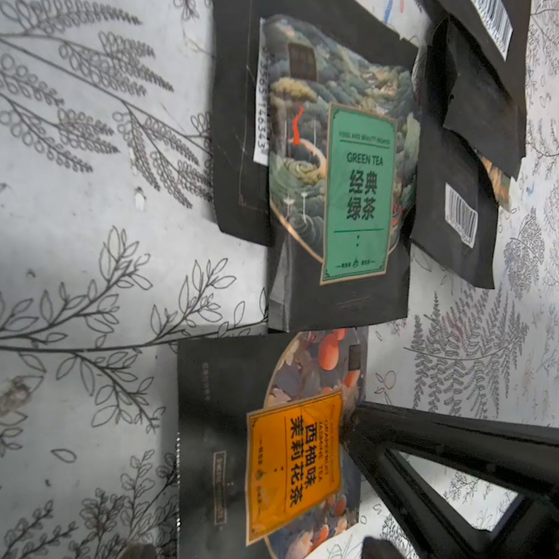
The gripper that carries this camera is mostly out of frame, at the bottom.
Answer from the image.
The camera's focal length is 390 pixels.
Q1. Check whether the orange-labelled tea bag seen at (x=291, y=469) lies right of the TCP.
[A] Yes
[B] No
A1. A

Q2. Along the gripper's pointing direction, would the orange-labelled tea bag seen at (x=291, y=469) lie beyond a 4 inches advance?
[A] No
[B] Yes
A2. A

